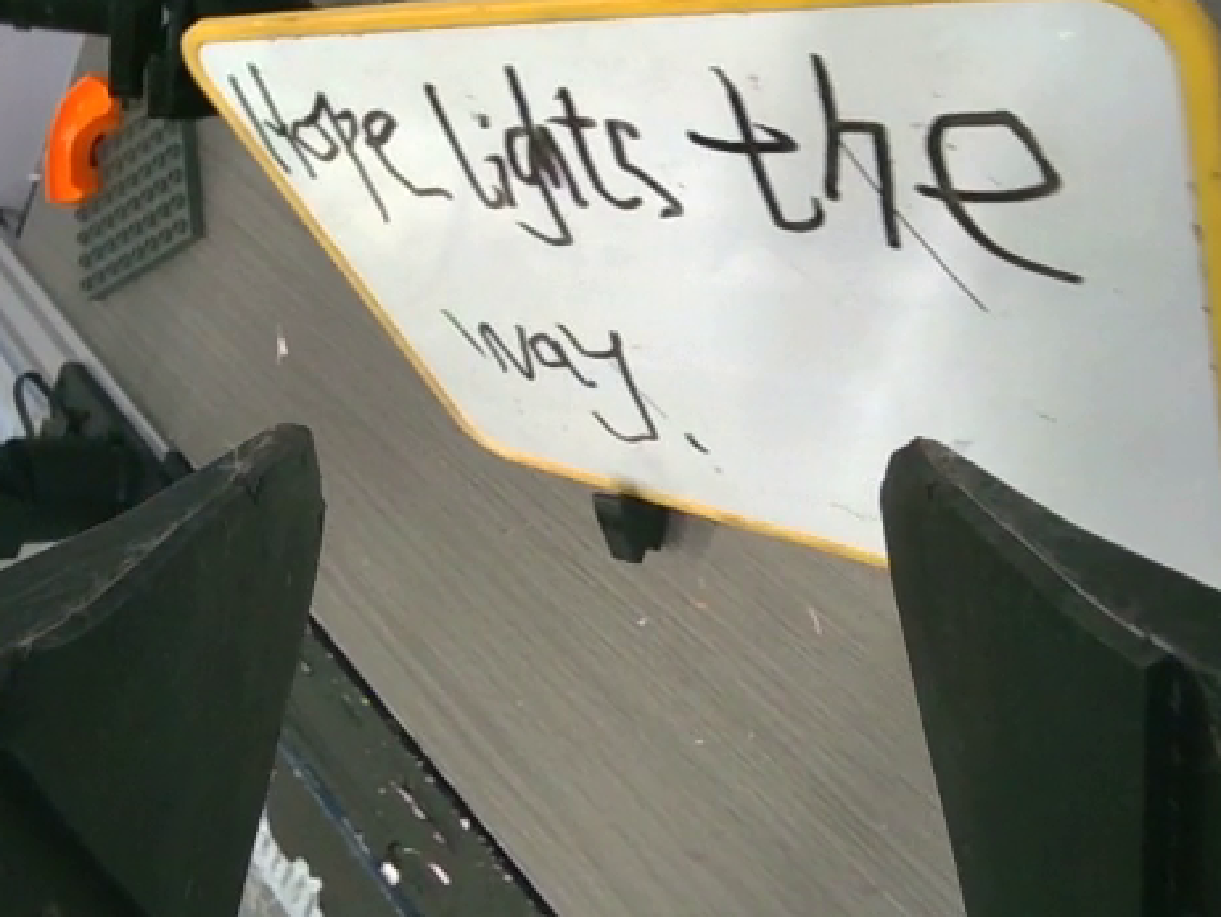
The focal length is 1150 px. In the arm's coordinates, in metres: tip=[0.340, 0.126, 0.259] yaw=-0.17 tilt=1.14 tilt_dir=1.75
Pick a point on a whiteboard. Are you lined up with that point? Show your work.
Whiteboard: at (773, 223)
Spot straight below the gripper: (1101, 479)
Offset right in the image ≈ -0.034 m
Offset up in the image ≈ 0.058 m
Image right, in the arm's axes = (cos(yaw), sin(yaw)) = (cos(-0.17), sin(-0.17)) = (0.986, -0.169)
Image up, in the arm's axes = (-sin(yaw), cos(yaw)) = (0.169, 0.986)
Move = offset right * image right + offset up * image up = -0.034 * (0.986, -0.169) + 0.058 * (0.169, 0.986) = (-0.024, 0.063) m
Target = tip + move = (0.340, 0.126) + (-0.024, 0.063) = (0.316, 0.189) m
Length of the move = sqrt((-0.024)^2 + 0.063^2) = 0.067 m
Lined up (within 0.02 m)? 0.067 >= 0.02, so no
